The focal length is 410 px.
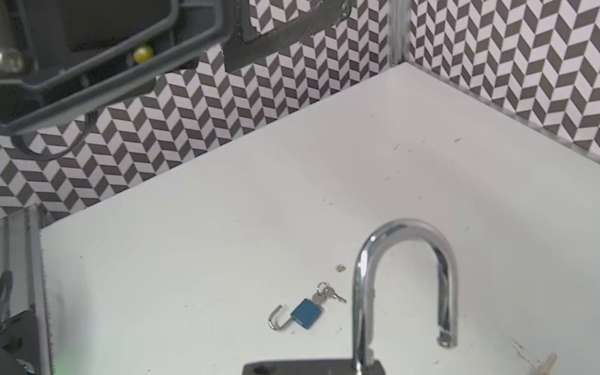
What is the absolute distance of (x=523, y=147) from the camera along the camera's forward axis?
1.952ft

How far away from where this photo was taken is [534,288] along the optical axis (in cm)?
43.0

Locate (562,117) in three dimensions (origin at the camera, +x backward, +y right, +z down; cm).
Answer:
(-59.3, 38.7, -9.7)

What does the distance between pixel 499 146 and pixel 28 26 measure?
625 millimetres

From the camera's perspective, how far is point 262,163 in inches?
25.45

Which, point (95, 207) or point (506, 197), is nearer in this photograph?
point (506, 197)

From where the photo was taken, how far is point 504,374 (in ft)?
1.214

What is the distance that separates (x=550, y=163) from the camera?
56.1cm

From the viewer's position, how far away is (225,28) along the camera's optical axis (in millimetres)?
105

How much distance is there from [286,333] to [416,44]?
62.2 cm

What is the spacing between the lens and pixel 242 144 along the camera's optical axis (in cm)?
69.1

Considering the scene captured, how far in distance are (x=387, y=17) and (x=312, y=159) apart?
0.374 metres

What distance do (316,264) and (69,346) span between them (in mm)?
293

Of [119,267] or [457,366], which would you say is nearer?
[457,366]

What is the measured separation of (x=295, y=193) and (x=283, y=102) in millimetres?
275

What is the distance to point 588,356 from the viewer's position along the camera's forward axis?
371 millimetres

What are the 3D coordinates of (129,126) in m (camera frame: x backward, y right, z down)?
(-0.672, -0.280, -0.092)

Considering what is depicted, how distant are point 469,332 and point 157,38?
401mm

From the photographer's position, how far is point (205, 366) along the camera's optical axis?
412 millimetres

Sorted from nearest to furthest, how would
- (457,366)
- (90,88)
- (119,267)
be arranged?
(90,88), (457,366), (119,267)

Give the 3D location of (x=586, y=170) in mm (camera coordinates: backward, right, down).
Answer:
(-550, 392, -22)

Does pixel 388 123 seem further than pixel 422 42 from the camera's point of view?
No

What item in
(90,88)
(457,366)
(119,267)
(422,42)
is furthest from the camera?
(422,42)
